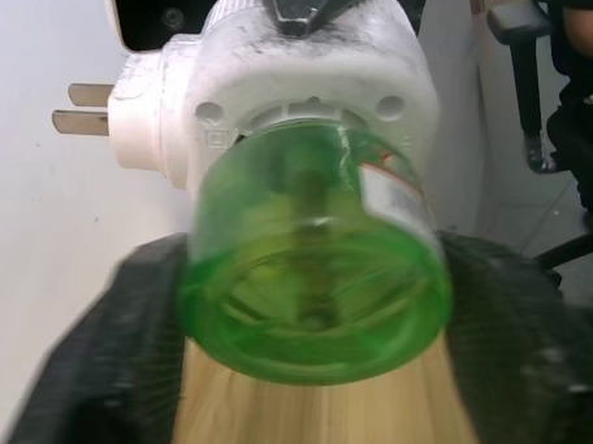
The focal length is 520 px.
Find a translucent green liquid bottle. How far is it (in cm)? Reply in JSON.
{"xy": [317, 282], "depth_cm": 8.0}
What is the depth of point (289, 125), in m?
0.09
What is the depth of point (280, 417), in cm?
34.1
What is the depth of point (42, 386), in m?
0.06
